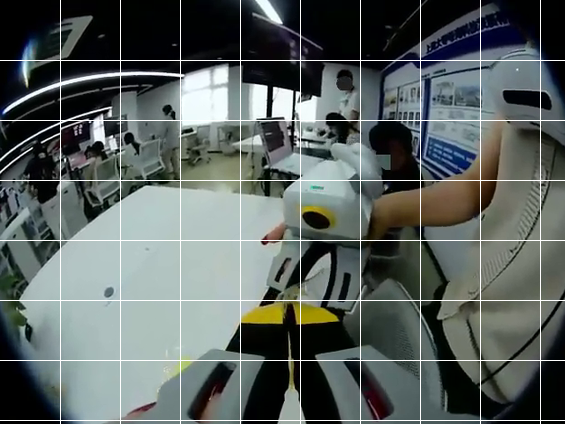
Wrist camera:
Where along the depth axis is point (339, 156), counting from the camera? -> 15cm
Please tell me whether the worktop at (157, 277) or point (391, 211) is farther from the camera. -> the worktop at (157, 277)
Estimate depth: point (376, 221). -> 21cm
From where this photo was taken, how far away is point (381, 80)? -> 316cm
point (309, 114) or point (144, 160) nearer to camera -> point (144, 160)
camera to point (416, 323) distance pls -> 20cm
